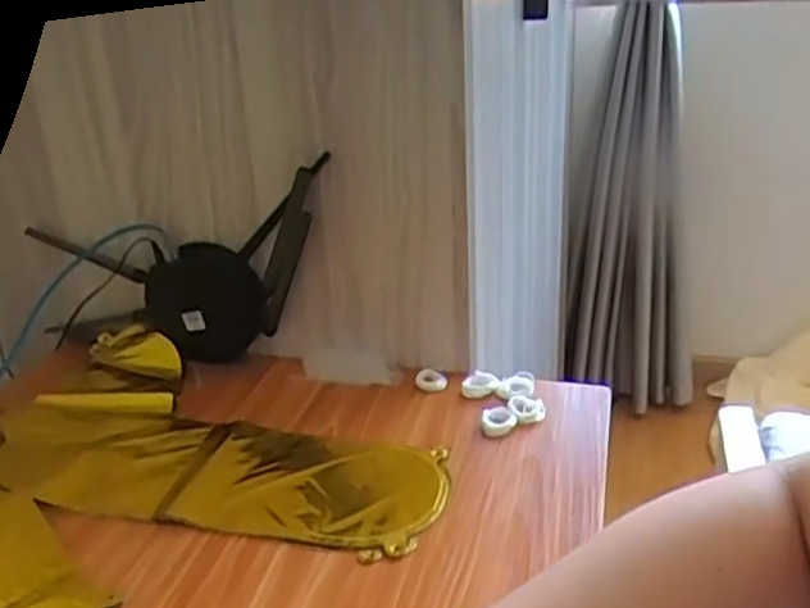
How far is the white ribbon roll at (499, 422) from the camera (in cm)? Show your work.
Endpoints: (480, 422), (517, 422)
Real size ~ 3.0 cm
Size in the image = 517 - 480 = 37 px
Focal length ~ 820 px
Depth = focal length * real size / size in the image = 820 * 3.0 / 37 = 66.5 cm
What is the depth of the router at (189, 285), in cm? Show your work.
Endpoints: (25, 234), (330, 157)
Real size ~ 30.0 cm
Size in the image = sqrt((330 - 25)**2 + (234 - 157)**2) = 315 px
Depth = focal length * real size / size in the image = 820 * 30.0 / 315 = 78.1 cm
